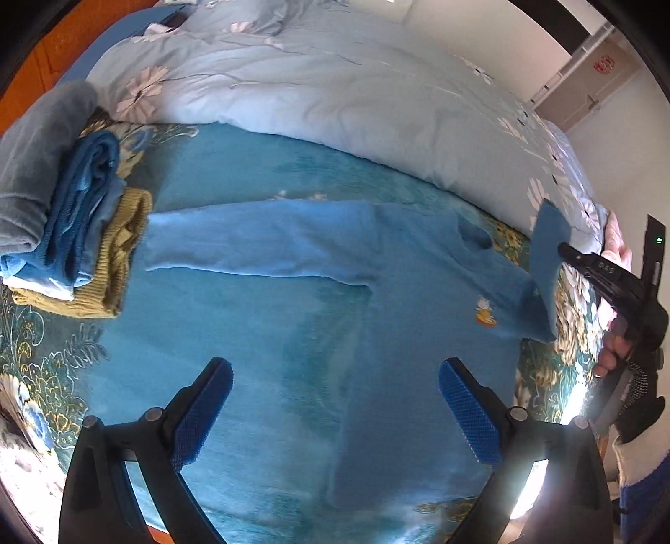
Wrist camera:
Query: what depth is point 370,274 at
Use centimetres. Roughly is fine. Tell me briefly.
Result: The camera is 34 centimetres from point 370,274.
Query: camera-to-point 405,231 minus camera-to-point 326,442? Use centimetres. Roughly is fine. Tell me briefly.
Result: Around 9 centimetres deeper.
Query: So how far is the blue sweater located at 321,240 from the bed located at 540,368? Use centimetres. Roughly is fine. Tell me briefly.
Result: I'd say 50 centimetres.
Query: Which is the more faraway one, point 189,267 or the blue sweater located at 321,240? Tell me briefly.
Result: It's the blue sweater located at 321,240.
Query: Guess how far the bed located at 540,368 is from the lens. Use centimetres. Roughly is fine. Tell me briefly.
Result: 38 centimetres from the camera.
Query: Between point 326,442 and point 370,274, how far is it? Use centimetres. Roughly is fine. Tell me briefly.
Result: I'd say 22 centimetres.
